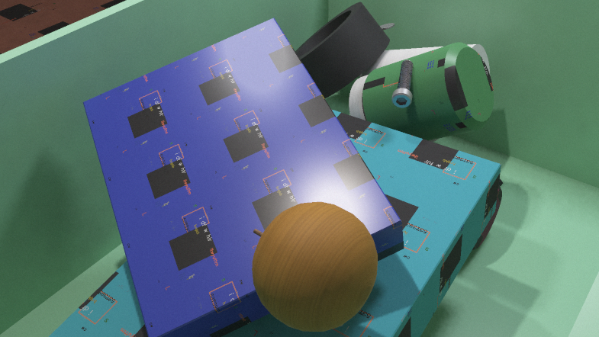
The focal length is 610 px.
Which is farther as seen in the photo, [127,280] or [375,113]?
[375,113]

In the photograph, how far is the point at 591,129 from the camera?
1.986ft

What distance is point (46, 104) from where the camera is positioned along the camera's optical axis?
1.476ft

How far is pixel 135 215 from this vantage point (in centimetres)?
38.6

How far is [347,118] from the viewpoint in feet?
1.678

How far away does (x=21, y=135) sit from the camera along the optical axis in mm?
443

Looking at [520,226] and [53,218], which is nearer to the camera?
[53,218]

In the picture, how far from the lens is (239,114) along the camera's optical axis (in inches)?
16.38

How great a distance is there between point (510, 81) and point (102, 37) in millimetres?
405

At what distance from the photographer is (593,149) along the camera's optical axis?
615 millimetres

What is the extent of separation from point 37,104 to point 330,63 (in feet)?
0.907

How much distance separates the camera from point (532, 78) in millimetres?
615

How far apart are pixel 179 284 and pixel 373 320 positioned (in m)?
0.118

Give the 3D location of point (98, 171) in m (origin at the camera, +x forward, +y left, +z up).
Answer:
(0.519, 0.172, -0.003)

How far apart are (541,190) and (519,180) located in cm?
2.4

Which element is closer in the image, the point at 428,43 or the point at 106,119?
the point at 106,119

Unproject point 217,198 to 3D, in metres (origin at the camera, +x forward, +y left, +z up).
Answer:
(0.382, 0.051, -0.019)
